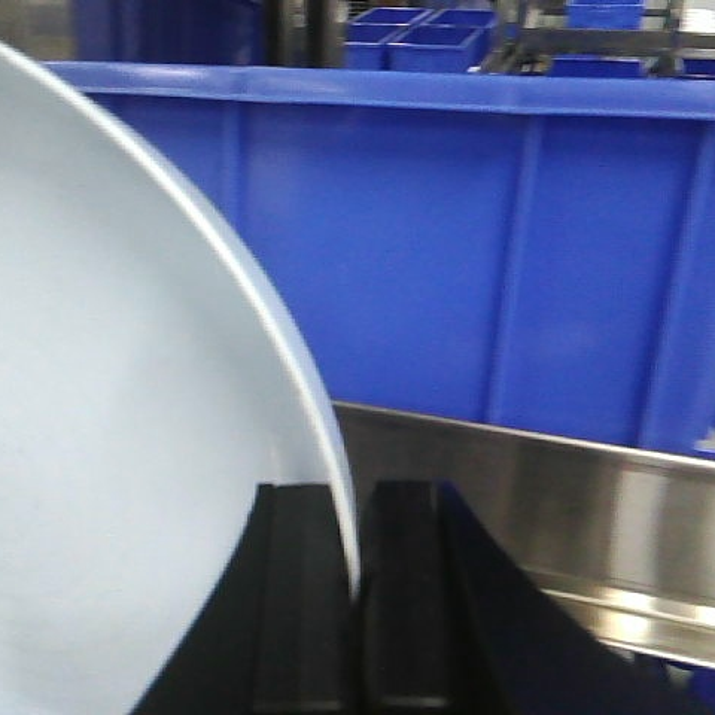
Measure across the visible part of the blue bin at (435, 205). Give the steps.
Physical size ≈ 15.5 cm
Edge pixels: (429, 411), (440, 76)
Size in the image = √((440 − 429)² + (411 − 76)²) = 335 px
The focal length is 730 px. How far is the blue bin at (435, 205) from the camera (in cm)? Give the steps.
Depth = focal length × physical size / size in the image = 730 × 15.5 / 335 = 33.8 cm
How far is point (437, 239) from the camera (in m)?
0.335
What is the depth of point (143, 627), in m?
0.144
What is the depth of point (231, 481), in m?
0.135
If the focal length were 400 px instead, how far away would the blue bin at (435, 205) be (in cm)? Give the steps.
Depth = focal length × physical size / size in the image = 400 × 15.5 / 335 = 18.5 cm
